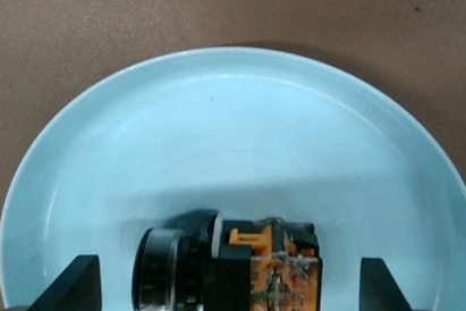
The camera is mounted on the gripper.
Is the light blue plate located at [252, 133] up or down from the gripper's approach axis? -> Up.
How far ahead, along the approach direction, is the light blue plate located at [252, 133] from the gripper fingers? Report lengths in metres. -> About 0.007m.
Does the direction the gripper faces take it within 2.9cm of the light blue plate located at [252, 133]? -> No
